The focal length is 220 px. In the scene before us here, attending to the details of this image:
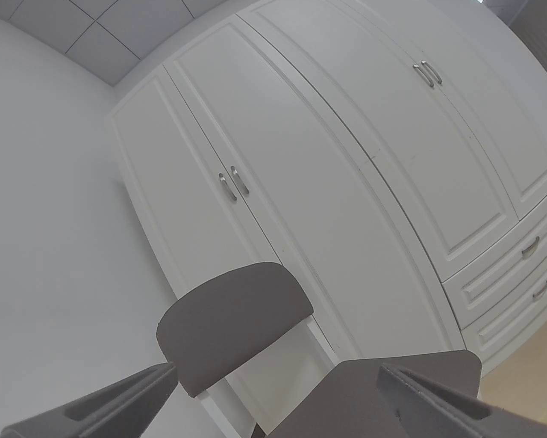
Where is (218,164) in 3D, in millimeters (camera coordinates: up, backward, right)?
(188, -745, -185)

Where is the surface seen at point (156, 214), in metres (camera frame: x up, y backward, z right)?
(0.026, -0.777, -0.435)

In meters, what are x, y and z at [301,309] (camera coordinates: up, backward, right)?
(-0.235, -0.548, 0.075)

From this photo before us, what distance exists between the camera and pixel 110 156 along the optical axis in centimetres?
119.9

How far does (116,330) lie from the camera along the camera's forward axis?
62.5 centimetres

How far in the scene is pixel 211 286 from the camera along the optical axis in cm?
49.2

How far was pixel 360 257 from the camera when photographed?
622mm

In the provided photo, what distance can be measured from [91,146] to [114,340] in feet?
3.65

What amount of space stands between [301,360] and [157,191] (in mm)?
790

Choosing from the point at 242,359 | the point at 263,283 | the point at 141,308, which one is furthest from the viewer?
the point at 141,308

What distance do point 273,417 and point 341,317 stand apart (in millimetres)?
461

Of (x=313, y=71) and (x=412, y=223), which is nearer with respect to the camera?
(x=412, y=223)

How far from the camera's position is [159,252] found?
75.8 centimetres

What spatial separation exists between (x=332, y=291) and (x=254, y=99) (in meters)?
0.69

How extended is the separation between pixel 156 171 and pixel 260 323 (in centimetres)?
68.1

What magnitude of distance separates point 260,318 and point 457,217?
2.175 ft

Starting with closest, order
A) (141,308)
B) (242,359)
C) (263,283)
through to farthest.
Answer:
1. (242,359)
2. (263,283)
3. (141,308)

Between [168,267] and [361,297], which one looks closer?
[361,297]

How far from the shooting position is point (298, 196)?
67.9 centimetres

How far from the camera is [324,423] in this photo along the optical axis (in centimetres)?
30.1

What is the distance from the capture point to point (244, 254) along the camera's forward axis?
0.69 metres

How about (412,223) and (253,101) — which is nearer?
(412,223)

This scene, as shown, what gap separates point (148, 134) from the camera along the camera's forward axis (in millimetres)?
830
